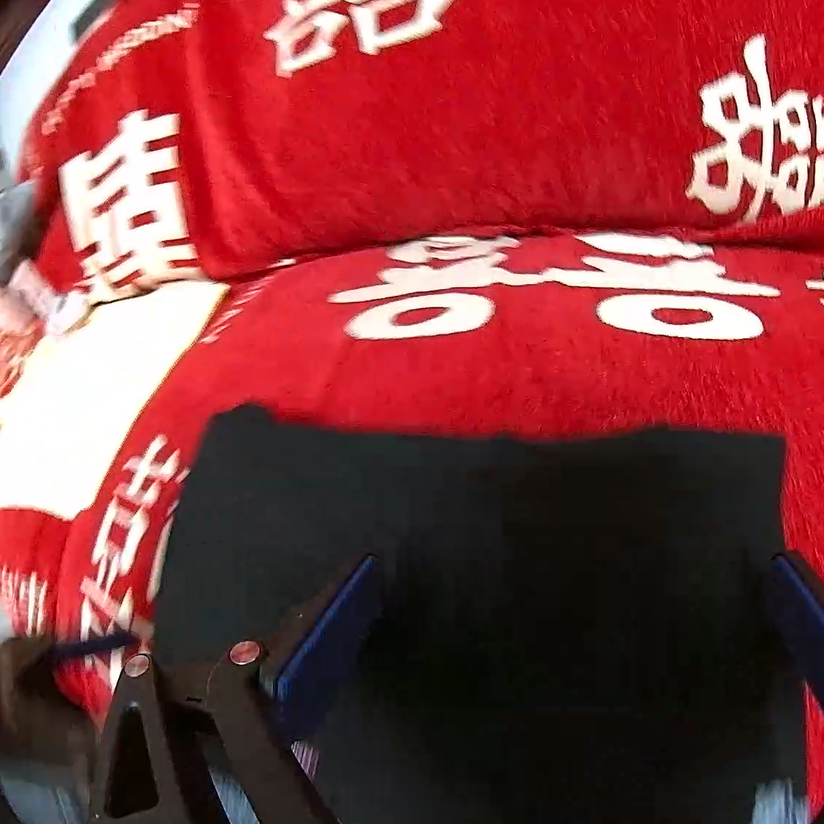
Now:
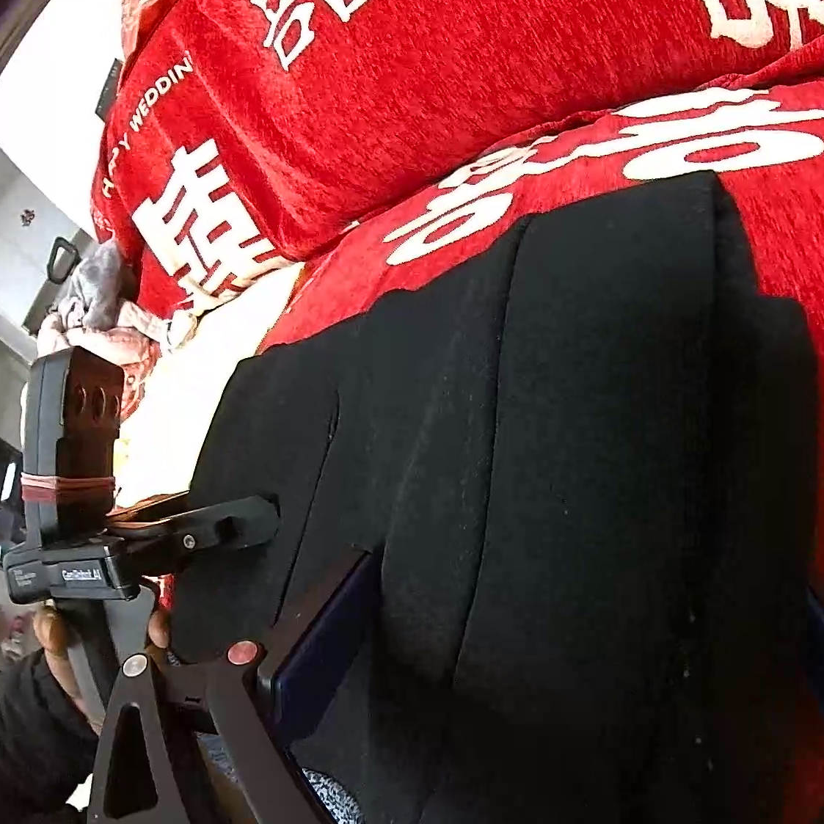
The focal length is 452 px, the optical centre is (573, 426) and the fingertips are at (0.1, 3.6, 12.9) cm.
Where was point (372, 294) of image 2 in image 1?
[338, 366]
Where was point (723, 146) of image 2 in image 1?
[682, 308]
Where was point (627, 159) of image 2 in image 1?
[599, 298]
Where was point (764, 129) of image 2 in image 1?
[715, 298]
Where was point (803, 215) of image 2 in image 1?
[750, 395]
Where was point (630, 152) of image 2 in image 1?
[601, 290]
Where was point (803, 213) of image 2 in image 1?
[750, 394]
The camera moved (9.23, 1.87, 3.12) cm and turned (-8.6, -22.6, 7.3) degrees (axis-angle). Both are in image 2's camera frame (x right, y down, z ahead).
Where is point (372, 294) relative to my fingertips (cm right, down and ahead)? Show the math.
In image 1: (338, 366)
Lens distortion: large, but it has little effect on this depth
Corrected for the turn = (338, 366) rotated by (8.6, 22.6, -7.3) degrees = (522, 323)
Disparity in x = 522 − 372 = 150 px
Pixels from centre = 522 − 573 = -51 px
Depth = (focal length × move right − pixels from centre × move ahead) ÷ disparity = (452 × 9.23 − (-51) × 3.12) ÷ 150 = (4171.96 − (-159.12)) ÷ 150 = 4331.08 ÷ 150 = 28.9 cm
Right of the camera ≈ -14.3 cm
Down from the camera ≈ -9.4 cm
From the fingertips = (right, down, depth) − fingertips = (-14.3, -9.4, 28.9) − (0.1, 3.6, 12.9) = (-14.4, -13.0, 16.0) cm
Is that point where the fingertips would close? no
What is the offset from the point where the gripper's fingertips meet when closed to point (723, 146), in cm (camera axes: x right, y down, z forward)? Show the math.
In image 1: (682, 308)
Lens distortion: too large to triangulate
Depth ≈ 22.0 cm
Right of the camera ≈ 8.9 cm
Down from the camera ≈ -16.7 cm
From the fingertips = (right, down, depth) − fingertips = (8.9, -16.7, 22.0) − (0.1, 3.6, 12.9) = (8.8, -20.3, 9.1) cm
Is that point where the fingertips would close? no
